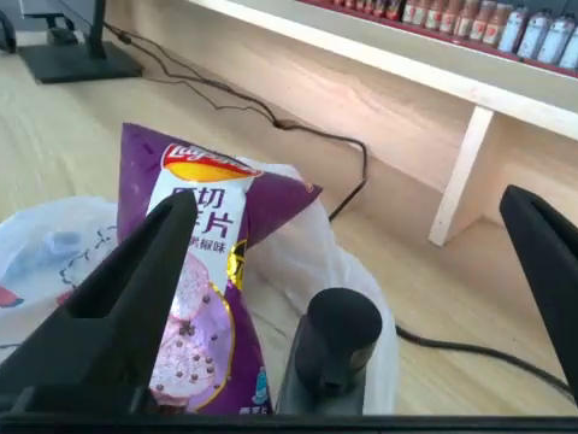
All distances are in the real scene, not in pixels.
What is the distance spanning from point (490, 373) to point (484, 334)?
4.1 centimetres

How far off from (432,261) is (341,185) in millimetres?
170

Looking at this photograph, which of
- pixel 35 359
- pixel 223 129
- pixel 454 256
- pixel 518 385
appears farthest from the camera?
pixel 223 129

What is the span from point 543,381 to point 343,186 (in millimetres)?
314

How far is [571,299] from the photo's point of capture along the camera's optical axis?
82 mm

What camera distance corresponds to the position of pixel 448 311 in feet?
1.163

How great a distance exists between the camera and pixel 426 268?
401 mm

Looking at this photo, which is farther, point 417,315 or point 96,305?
point 417,315

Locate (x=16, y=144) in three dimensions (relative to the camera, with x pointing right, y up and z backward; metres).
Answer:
(-0.322, 0.087, -0.493)

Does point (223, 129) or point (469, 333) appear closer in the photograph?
point (469, 333)

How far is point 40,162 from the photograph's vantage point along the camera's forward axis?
46.5cm

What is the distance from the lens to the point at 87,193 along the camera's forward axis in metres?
0.424

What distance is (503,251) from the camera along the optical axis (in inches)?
17.20

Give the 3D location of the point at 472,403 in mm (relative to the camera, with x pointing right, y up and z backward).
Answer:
(136, -138, -279)

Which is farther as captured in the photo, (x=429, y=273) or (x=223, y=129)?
(x=223, y=129)

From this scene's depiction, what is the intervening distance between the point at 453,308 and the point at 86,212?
327 mm

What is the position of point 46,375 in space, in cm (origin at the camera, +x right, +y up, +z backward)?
(-3.9, -2.5, -6.6)

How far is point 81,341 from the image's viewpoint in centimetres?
7.2

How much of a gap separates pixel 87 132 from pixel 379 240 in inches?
16.25

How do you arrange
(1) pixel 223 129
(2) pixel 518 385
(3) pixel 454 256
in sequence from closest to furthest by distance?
1. (2) pixel 518 385
2. (3) pixel 454 256
3. (1) pixel 223 129

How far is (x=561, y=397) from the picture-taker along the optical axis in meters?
0.293

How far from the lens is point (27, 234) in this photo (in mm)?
300

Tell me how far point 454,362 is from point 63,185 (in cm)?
41.8
